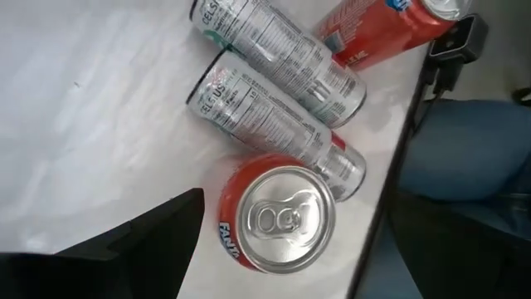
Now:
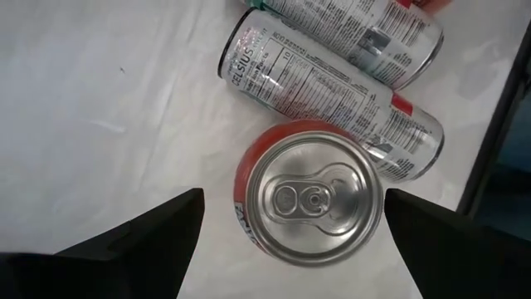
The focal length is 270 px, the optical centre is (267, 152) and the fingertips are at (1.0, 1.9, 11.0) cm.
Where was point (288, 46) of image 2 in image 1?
[254, 86]
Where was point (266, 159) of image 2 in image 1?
[253, 186]
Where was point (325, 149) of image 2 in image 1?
[296, 180]
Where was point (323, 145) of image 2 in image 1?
[295, 177]
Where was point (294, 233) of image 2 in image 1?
[272, 247]
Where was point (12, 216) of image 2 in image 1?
out of view
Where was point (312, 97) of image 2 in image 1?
[272, 131]
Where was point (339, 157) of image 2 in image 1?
[306, 186]
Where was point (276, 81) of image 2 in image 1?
[242, 115]
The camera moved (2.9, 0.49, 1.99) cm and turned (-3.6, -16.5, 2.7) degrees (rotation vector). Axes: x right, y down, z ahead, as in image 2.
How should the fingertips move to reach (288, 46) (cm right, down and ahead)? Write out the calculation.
Match in image 1: (254, 86)
Lens distortion: small
Corrected for the turn = (254, 86) rotated by (3.6, 16.5, -2.7) degrees = (330, 64)
Parallax in x = 330 - 288 = 42 px
Pixels from centre = 330 - 267 = 63 px
Depth = (focal length · move right - pixels from centre · move ahead) / parallax = (270 · 2.9 - 63 · 1.99) / 42 = (783 - 125.37) / 42 = 657.63 / 42 = 15.7 cm
Right of the camera = (x - centre x) · depth / focal length = (288 - 267) · 15.7 / 270 = 1.2 cm
Down from the camera = (y - centre y) · depth / focal length = (46 - 152) · 15.7 / 270 = -6.2 cm
Offset = (right, down, depth) - fingertips = (1.2, -6.2, 15.7) - (1.0, 1.9, 11.0) = (0.2, -8.1, 4.7) cm
Would closing now pinch that exact spot? no
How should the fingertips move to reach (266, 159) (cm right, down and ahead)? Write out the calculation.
Match in image 1: (253, 186)
Lens distortion: small
Corrected for the turn = (253, 186) rotated by (3.6, 16.5, -2.7) degrees = (333, 168)
Parallax in x = 333 - 266 = 67 px
Pixels from centre = 333 - 267 = 66 px
Depth = (focal length · move right - pixels from centre · move ahead) / parallax = (270 · 2.9 - 66 · 1.99) / 67 = (783 - 131.34) / 67 = 651.66 / 67 = 9.7 cm
Right of the camera = (x - centre x) · depth / focal length = (266 - 267) · 9.7 / 270 = 0.0 cm
Down from the camera = (y - centre y) · depth / focal length = (159 - 152) · 9.7 / 270 = 0.3 cm
Offset = (right, down, depth) - fingertips = (0.0, 0.3, 9.7) - (1.0, 1.9, 11.0) = (-1.0, -1.6, -1.3) cm
Would closing now pinch that exact spot? no
